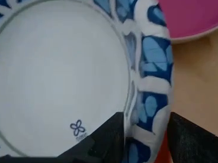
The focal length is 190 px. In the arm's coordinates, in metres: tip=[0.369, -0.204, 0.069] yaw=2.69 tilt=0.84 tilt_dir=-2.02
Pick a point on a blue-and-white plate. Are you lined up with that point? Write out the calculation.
Blue-and-white plate: at (52, 70)
Where the gripper would land, going straight down: (148, 122)
Offset right in the picture ≈ -0.074 m
Offset up in the picture ≈ 0.052 m
Picture right, in the arm's axes = (cos(yaw), sin(yaw)) = (cos(2.69), sin(2.69)) = (-0.900, 0.436)
Picture up, in the arm's axes = (-sin(yaw), cos(yaw)) = (-0.436, -0.900)
Move = offset right × picture right + offset up × picture up = -0.074 × (-0.900, 0.436) + 0.052 × (-0.436, -0.900) = (0.044, -0.079) m
Target = tip + move = (0.369, -0.204) + (0.044, -0.079) = (0.413, -0.283) m
Length of the move = √(0.044² + (-0.079)²) = 0.090 m
Lined up (within 0.02 m)? 0.090 ≥ 0.02, so no
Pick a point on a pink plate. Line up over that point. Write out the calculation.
Pink plate: at (200, 10)
Where the gripper would land, going straight down: (148, 122)
Offset right in the picture ≈ 0.070 m
Offset up in the picture ≈ 0.151 m
Picture right, in the arm's axes = (cos(yaw), sin(yaw)) = (cos(2.69), sin(2.69)) = (-0.900, 0.436)
Picture up, in the arm's axes = (-sin(yaw), cos(yaw)) = (-0.436, -0.900)
Move = offset right × picture right + offset up × picture up = 0.070 × (-0.900, 0.436) + 0.151 × (-0.436, -0.900) = (-0.129, -0.105) m
Target = tip + move = (0.369, -0.204) + (-0.129, -0.105) = (0.240, -0.309) m
Length of the move = √((-0.129)² + (-0.105)²) = 0.166 m
Lined up to begin with (within 0.02 m)? 0.166 ≥ 0.02, so no
